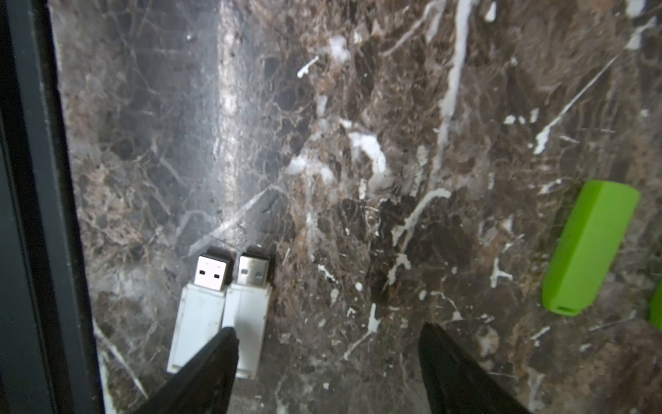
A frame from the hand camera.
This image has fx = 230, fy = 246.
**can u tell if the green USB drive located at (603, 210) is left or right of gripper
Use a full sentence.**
To center on the green USB drive located at (603, 210), the arm must translate right.

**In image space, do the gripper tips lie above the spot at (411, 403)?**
Yes.

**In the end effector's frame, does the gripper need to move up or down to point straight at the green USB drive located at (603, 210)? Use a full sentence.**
In gripper coordinates, pointing straight at the green USB drive located at (603, 210) requires the gripper to move up.

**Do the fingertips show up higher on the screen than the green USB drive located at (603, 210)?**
No.

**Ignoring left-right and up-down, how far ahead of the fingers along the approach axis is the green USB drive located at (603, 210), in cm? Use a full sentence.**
The axial distance from the jaws to the green USB drive located at (603, 210) is 2.5 centimetres.

